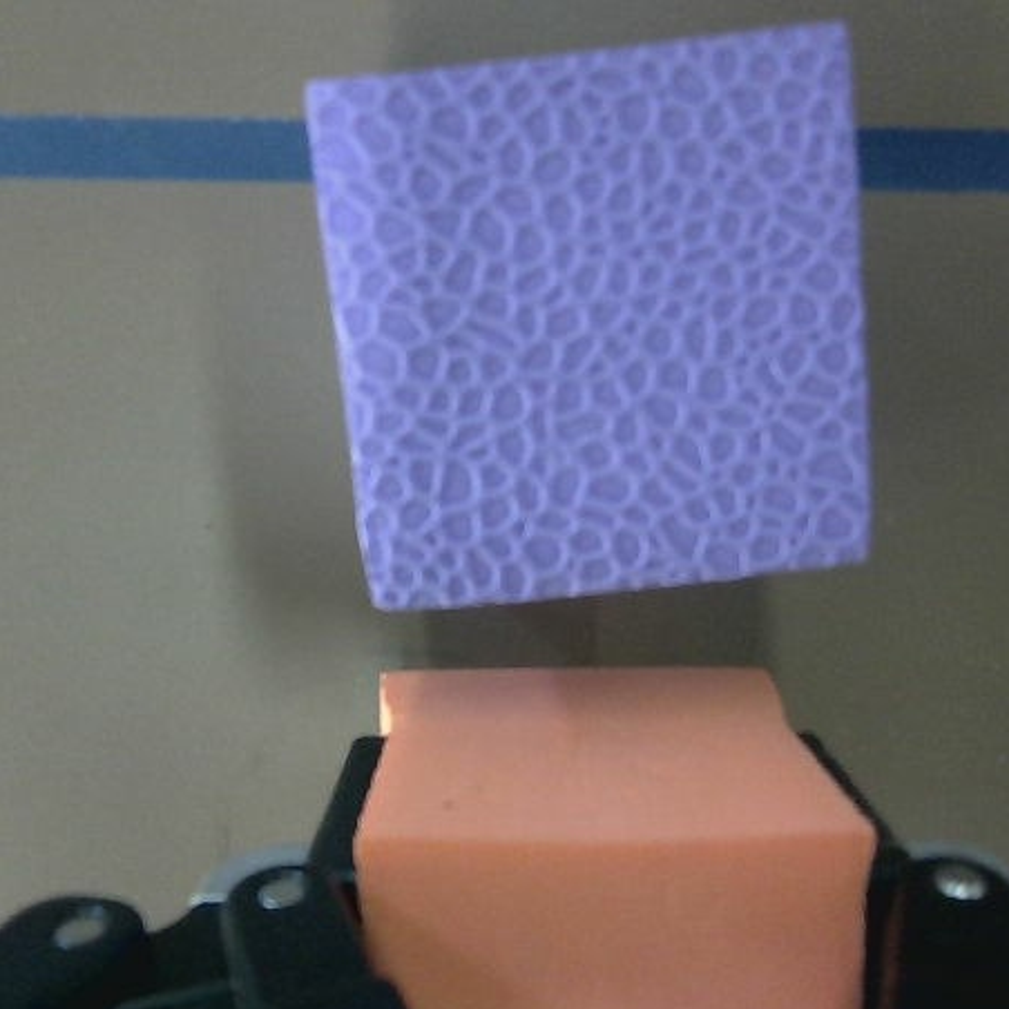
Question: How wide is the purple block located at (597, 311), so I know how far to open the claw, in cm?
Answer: around 5.8 centimeters

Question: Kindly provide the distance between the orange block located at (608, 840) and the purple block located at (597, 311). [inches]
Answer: around 2.3 inches

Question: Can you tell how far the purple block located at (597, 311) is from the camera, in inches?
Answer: around 4.5 inches

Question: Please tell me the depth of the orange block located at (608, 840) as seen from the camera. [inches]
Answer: around 4.4 inches

